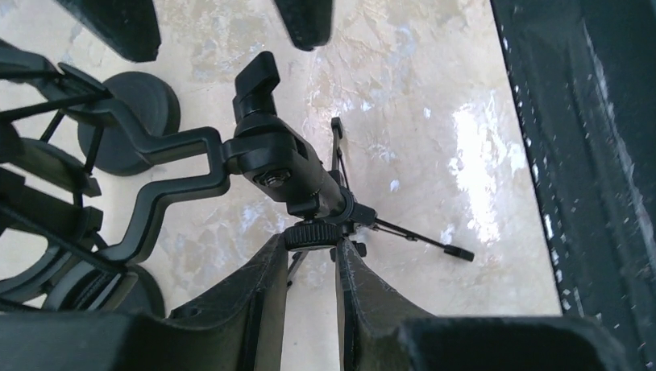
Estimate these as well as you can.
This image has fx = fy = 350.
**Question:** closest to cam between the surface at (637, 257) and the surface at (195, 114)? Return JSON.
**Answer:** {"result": "surface at (637, 257)"}

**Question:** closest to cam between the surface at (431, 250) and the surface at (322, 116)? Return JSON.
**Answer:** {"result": "surface at (431, 250)"}

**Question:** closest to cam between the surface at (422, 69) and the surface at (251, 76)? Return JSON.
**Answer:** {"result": "surface at (251, 76)"}

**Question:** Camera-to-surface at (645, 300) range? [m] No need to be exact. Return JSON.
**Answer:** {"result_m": 0.24}

